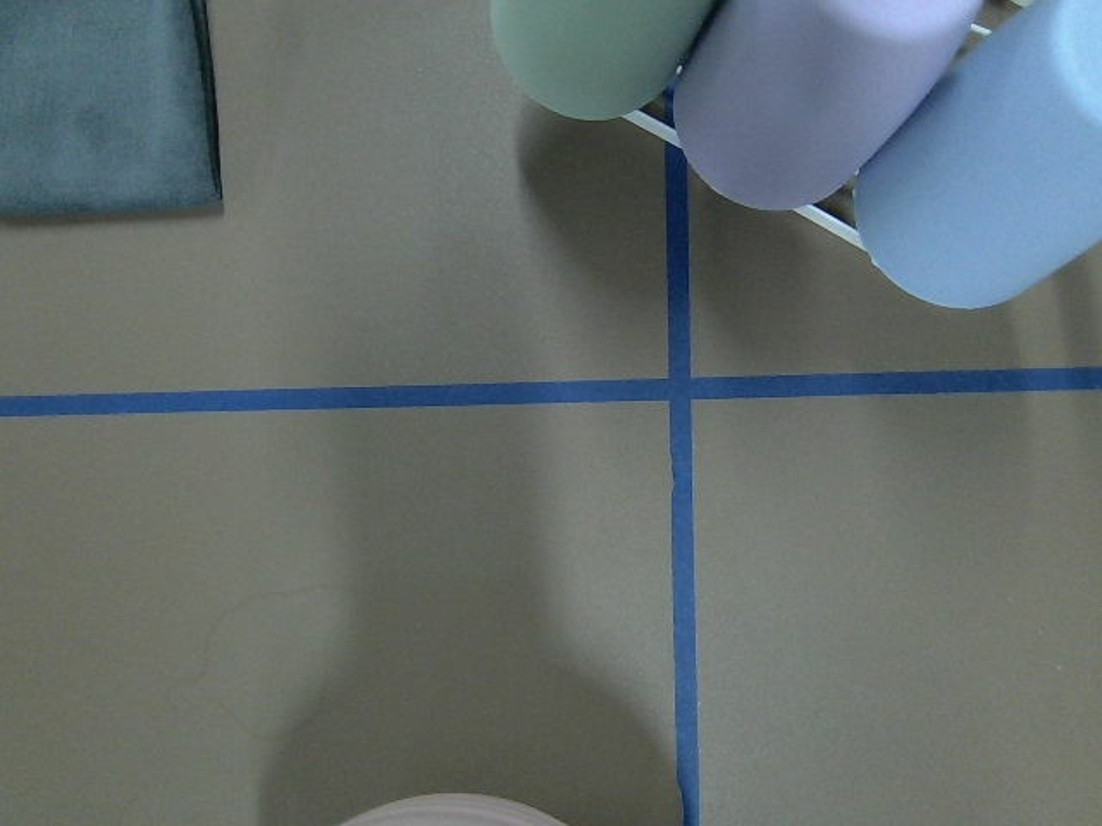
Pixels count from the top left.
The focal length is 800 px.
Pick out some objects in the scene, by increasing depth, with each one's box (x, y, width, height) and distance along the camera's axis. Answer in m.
- light blue cup: [856, 0, 246, 308], 0.231 m
- light green cup: [491, 0, 224, 120], 0.269 m
- white wire rack: [623, 24, 369, 226], 0.358 m
- folded teal cloth: [0, 0, 220, 215], 0.379 m

